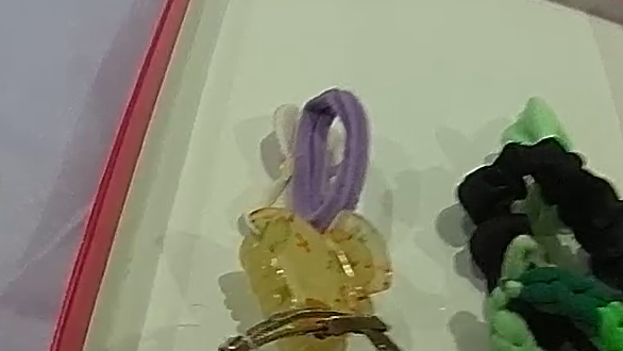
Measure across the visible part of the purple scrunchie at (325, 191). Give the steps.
Actual size ≈ 2.2 cm
Edges: (293, 156), (366, 161)
Apparent size = √((366 − 293)² + (161 − 156)²) = 73 px
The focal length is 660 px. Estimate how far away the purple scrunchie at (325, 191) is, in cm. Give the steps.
Distance = focal length × actual size ÷ apparent size = 660 × 2.2 ÷ 73 = 19.9 cm
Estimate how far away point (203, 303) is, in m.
0.180
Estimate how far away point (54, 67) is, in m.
0.208
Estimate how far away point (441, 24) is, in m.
0.250
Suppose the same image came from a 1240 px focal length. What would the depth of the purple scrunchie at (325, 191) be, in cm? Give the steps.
Distance = focal length × actual size ÷ apparent size = 1240 × 2.2 ÷ 73 = 37.4 cm
